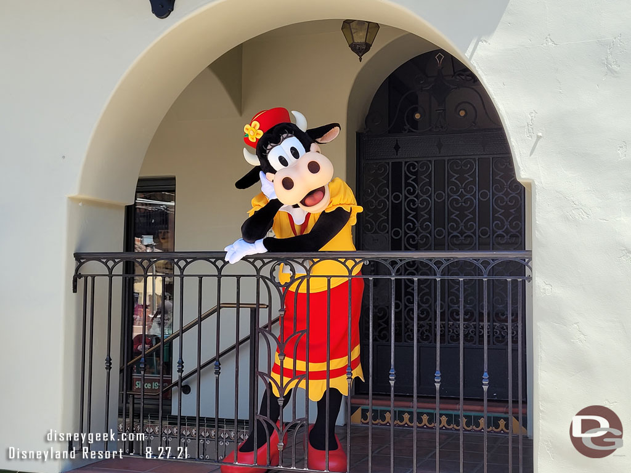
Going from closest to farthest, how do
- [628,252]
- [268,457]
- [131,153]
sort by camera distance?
[628,252], [268,457], [131,153]

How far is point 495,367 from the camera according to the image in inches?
243

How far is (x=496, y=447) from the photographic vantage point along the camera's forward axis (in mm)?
5230

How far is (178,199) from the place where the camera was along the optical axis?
22.9 feet

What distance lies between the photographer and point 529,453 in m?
5.06

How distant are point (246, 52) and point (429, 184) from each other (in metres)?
2.20

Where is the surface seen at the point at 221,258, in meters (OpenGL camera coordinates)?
(-0.59, -0.14, -4.34)

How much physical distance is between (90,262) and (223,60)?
2618 mm

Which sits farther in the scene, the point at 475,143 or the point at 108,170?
the point at 475,143

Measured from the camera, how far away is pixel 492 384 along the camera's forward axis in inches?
243

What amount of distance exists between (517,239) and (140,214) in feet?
13.2

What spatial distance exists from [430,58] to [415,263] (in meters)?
1.94

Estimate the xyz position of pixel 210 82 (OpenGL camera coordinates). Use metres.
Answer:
(-1.01, 1.48, -6.57)

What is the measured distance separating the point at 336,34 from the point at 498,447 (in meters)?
3.87

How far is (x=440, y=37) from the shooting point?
3863 mm

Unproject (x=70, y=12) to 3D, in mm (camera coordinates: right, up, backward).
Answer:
(-1651, 1509, -4621)

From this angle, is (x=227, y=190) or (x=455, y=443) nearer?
(x=455, y=443)

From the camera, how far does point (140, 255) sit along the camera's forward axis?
4.41 metres

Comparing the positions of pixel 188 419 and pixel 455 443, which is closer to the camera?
pixel 455 443

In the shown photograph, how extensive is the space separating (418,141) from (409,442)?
269 cm

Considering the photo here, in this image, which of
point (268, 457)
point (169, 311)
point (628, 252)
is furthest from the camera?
point (169, 311)

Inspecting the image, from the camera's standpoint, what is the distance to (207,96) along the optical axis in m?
6.76

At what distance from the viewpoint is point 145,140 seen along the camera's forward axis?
4.97m
